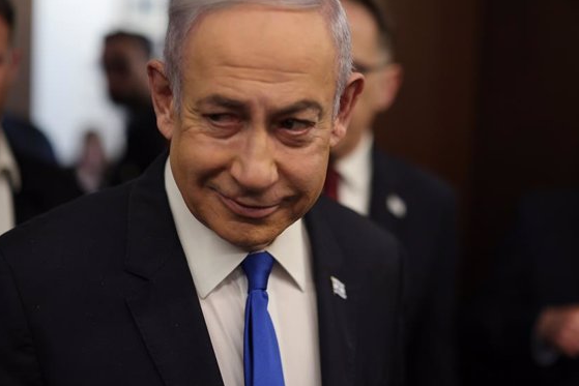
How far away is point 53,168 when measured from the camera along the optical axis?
204 centimetres

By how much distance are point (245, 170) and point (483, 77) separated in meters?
2.29

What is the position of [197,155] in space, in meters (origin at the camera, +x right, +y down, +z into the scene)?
(-0.13, -0.05, 1.19)

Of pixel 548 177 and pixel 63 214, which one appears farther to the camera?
pixel 548 177

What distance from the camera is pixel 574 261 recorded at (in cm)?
235

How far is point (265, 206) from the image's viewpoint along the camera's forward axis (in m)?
1.23

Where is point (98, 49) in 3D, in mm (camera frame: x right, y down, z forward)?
(-998, -755, 4328)

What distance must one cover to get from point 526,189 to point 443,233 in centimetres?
87

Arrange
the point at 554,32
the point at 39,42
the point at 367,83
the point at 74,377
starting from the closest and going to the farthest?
the point at 74,377
the point at 367,83
the point at 554,32
the point at 39,42

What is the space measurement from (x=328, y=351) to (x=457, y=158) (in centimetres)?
207

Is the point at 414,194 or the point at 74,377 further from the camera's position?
the point at 414,194

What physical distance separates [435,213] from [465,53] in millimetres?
1117

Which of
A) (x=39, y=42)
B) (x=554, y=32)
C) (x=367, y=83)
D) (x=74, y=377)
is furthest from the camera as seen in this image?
(x=39, y=42)

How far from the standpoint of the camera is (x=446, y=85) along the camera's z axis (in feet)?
10.6

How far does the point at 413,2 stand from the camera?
10.1ft

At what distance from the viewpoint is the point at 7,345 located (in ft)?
3.96

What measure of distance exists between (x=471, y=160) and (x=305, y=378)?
83.6 inches

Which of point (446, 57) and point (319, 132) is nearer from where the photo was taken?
point (319, 132)

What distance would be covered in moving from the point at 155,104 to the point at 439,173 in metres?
2.18

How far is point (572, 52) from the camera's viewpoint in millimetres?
2846

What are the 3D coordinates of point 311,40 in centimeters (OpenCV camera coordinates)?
(3, -22, 117)

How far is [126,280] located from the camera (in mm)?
1282

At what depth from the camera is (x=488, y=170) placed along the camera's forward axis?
3.26m
